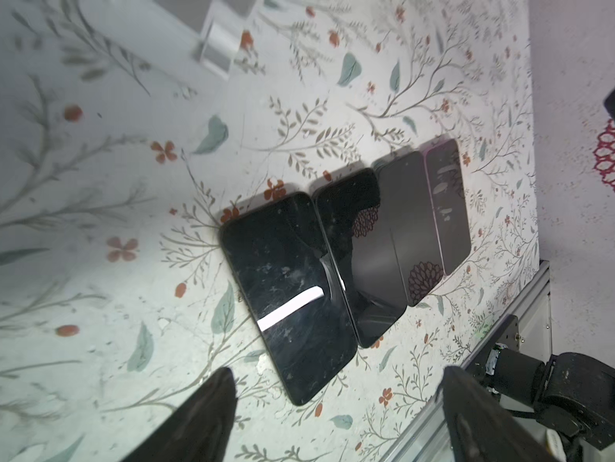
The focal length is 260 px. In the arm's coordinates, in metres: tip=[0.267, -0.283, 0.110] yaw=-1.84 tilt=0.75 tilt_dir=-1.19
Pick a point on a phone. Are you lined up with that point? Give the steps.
Phone: at (274, 246)
Going straight down, the gripper lands at: (248, 308)
Gap right in the picture ≈ 0.019 m
Gap up in the picture ≈ 0.037 m
Picture right, in the arm's axes = (cos(yaw), sin(yaw)) = (cos(-1.84), sin(-1.84)) = (-0.266, -0.964)
Picture up, in the arm's axes = (-sin(yaw), cos(yaw)) = (0.964, -0.266)
Move = gap right × picture right + gap up × picture up = 0.019 × (-0.266, -0.964) + 0.037 × (0.964, -0.266) = (0.031, -0.028) m
Goal = tip + move = (0.267, -0.283) + (0.031, -0.028) = (0.298, -0.311) m
Length of the move = √(0.031² + (-0.028)²) = 0.042 m
Lined up (within 0.02 m)? 0.042 ≥ 0.02, so no
